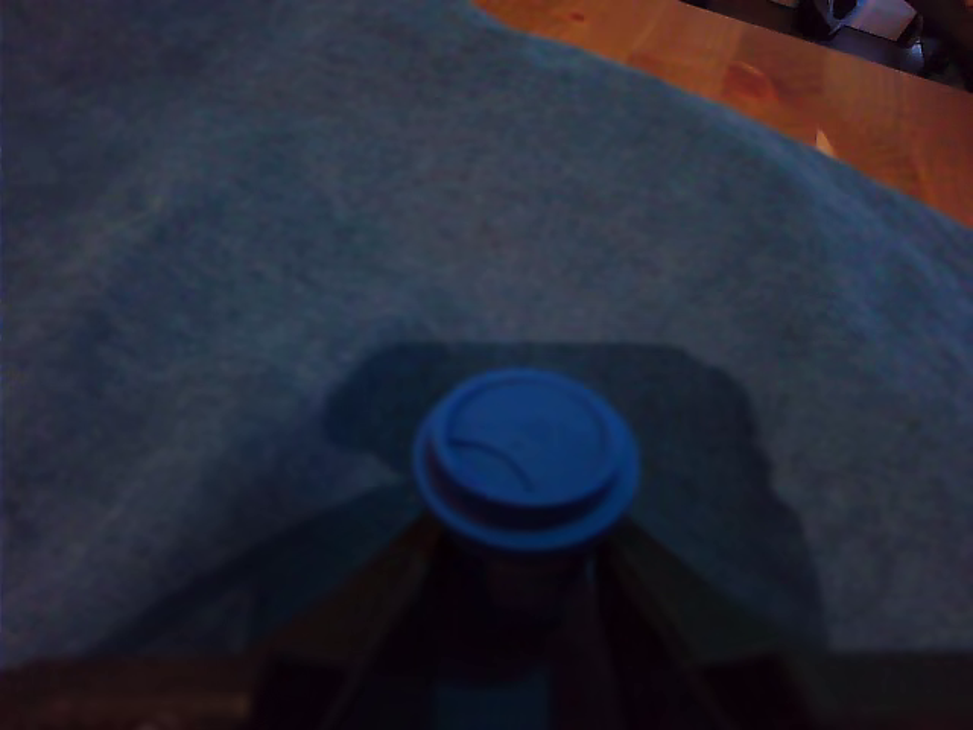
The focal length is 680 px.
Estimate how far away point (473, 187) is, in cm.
19.4
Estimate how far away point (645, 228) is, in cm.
18.5
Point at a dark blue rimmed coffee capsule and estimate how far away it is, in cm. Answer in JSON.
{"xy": [525, 455], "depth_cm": 9.9}
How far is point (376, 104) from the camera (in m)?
0.21
